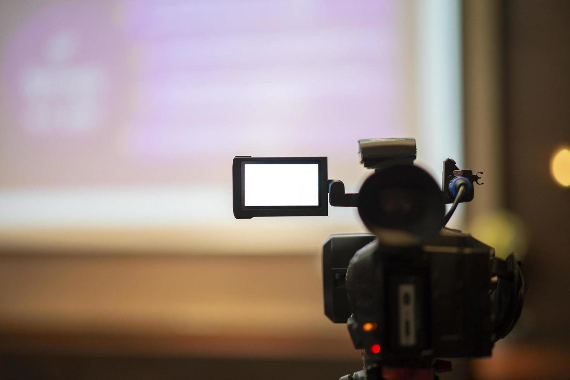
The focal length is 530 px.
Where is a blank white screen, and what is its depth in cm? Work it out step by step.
Position in the image: (281, 184)
Edge pixels: (244, 184), (318, 185)
Size in the image = sqrt((318 - 244)^2 + (185 - 184)^2) = 74 px
Real size: about 7.2 cm
Distance from the camera = focal length * real size / size in the image = 530 * 7.2 / 74 = 51.6 cm
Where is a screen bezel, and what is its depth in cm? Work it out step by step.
Position in the image: (277, 209)
Edge pixels: (233, 187), (327, 189)
Size in the image = sqrt((327 - 233)^2 + (189 - 187)^2) = 94 px
Real size: about 9.1 cm
Distance from the camera = focal length * real size / size in the image = 530 * 9.1 / 94 = 51.3 cm
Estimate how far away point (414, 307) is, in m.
0.44
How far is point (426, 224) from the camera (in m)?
0.42
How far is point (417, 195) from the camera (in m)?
0.43
